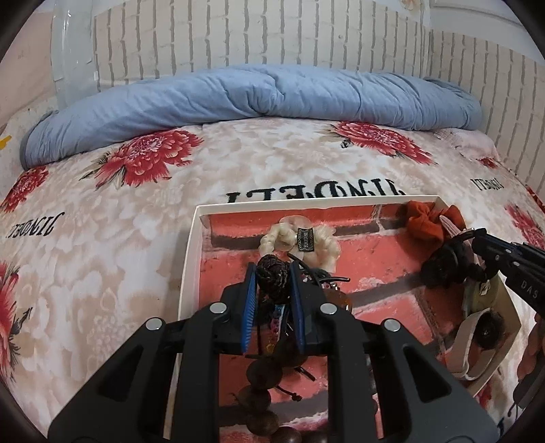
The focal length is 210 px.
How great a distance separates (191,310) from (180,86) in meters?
0.563

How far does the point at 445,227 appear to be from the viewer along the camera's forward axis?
0.180 m

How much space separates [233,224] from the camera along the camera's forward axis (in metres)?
0.215

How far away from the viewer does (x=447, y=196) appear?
28.1 cm

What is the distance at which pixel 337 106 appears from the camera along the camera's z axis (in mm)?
525

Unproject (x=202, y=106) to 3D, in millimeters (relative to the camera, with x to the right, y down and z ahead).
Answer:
(-183, -287, 473)

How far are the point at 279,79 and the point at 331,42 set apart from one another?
557 millimetres

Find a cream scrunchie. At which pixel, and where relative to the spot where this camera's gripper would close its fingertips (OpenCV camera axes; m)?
(300,245), offset (0.025, -0.010, 0.057)

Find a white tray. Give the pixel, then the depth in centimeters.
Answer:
[194, 259], 16.9 centimeters

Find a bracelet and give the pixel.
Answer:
(271, 275)

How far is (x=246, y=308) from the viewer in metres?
0.081

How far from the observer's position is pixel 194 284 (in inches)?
6.17

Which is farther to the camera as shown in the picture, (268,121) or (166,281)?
(268,121)

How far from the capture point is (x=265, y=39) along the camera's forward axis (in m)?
0.684

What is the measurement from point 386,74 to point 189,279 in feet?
3.186

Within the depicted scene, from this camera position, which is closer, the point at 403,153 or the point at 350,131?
the point at 403,153

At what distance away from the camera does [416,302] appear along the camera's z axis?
0.512 feet

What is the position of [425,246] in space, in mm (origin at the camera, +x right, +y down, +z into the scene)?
(186, 36, 205)

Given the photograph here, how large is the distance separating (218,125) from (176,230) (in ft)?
1.234

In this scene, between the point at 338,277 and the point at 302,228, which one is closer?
the point at 338,277
